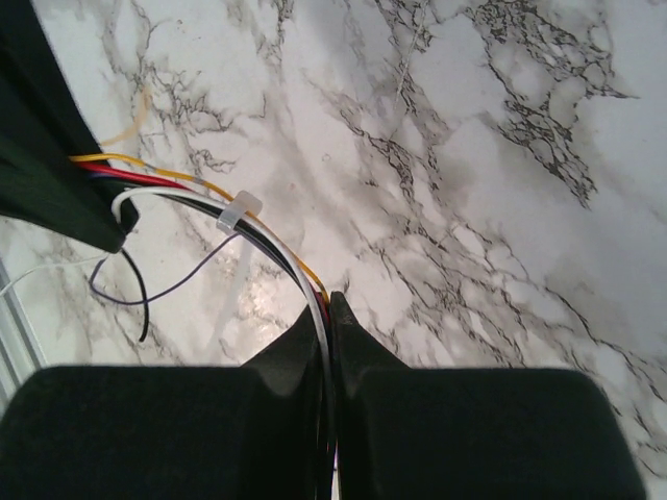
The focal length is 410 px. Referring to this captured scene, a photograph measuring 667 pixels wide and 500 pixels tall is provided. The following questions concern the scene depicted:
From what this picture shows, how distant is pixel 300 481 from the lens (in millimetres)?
65

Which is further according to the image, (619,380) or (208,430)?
(619,380)

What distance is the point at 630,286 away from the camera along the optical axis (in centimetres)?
20.4

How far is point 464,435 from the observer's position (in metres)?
0.030

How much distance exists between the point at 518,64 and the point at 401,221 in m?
0.104

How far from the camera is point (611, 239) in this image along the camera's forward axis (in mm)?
206

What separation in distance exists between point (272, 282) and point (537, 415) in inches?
9.40

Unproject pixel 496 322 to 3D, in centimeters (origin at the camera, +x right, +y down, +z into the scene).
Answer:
(8.8, 3.9, 22.4)

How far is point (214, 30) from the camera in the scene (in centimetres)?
26.9

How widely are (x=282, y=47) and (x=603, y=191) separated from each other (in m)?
0.202

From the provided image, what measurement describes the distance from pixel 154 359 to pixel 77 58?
0.762 feet

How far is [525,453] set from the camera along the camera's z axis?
2.9 cm

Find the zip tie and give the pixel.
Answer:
(237, 213)

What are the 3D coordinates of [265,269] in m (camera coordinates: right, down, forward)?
(-0.045, 0.011, 0.264)

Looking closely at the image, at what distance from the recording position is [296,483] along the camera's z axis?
2.43 inches

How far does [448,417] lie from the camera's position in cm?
3.1

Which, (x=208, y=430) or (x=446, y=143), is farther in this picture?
(x=446, y=143)
